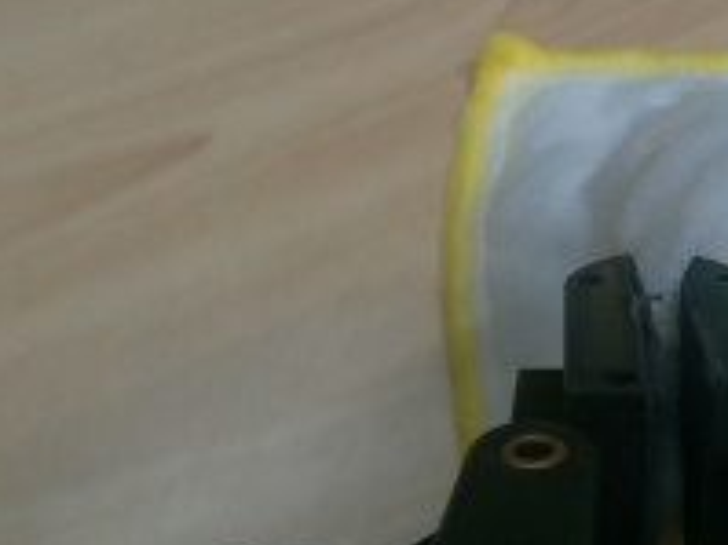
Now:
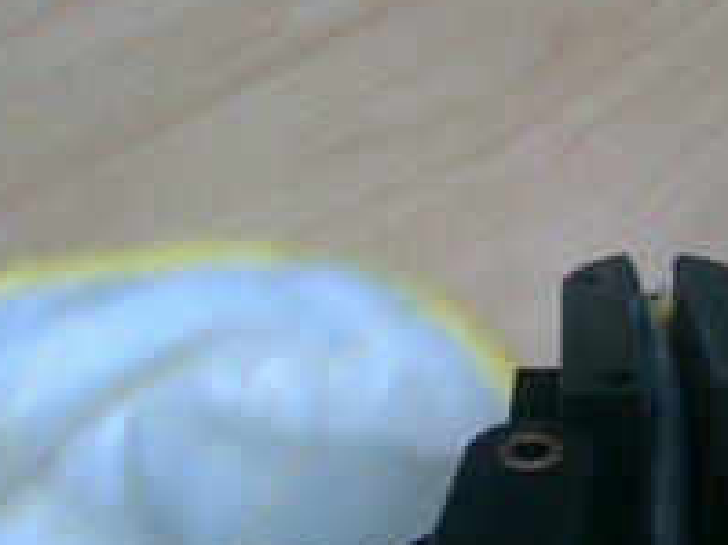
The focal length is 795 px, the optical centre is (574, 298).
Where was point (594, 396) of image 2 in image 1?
on the gripper
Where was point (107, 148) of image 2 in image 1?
[708, 4]
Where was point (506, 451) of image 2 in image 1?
on the gripper
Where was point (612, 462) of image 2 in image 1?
on the gripper
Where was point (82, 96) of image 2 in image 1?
out of view
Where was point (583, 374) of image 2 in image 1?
on the gripper
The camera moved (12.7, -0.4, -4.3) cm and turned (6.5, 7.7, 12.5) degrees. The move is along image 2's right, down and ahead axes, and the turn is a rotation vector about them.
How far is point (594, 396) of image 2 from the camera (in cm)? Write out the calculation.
In image 1: it moves with the camera, so can't triangulate
Depth ≈ 7.7 cm
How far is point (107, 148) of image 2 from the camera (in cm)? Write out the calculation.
In image 1: (708, 4)
Lens distortion: small
With the camera's turn undone = (708, 4) rotated by (-6.5, -7.7, -12.5) degrees = (544, 95)
Shift in x = 544 − 107 = 437 px
Pixels from centre = 544 − 574 = -30 px
Depth = (focal length × move right − pixels from centre × move ahead) / shift = (795 × 12.7 − (-30) × (-4.3)) / 437 = (10096.5 − 129) / 437 = 9967.5 / 437 = 22.8 cm
